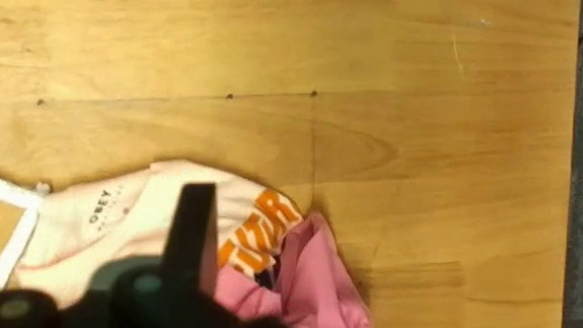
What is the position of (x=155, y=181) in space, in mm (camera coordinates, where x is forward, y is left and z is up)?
(576, 105, -13)

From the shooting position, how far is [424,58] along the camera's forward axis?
603 millimetres

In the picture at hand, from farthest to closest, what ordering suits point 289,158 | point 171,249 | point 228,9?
point 289,158 → point 228,9 → point 171,249

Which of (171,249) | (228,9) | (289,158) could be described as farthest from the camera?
(289,158)

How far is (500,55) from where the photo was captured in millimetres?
613

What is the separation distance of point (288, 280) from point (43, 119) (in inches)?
8.86

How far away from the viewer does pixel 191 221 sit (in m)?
0.139

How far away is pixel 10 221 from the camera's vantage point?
22.94 inches

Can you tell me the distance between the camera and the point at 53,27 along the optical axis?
0.549m

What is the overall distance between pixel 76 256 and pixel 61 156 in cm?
8.0

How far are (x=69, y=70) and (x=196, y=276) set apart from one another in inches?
18.49

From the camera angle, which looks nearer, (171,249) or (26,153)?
(171,249)

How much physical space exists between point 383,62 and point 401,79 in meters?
0.021

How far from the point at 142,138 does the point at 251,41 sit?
115mm

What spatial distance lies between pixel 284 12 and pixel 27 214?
254 millimetres

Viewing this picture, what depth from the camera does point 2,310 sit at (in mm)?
106

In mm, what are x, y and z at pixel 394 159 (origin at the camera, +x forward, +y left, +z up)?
(622, -86, 4)

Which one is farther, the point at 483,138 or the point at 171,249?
the point at 483,138

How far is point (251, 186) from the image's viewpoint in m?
0.587

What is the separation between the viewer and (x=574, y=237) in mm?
1634

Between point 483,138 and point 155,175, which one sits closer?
point 155,175

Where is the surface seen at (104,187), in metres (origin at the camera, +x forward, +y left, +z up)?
(0.572, 0.144, -0.017)

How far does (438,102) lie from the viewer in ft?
2.016
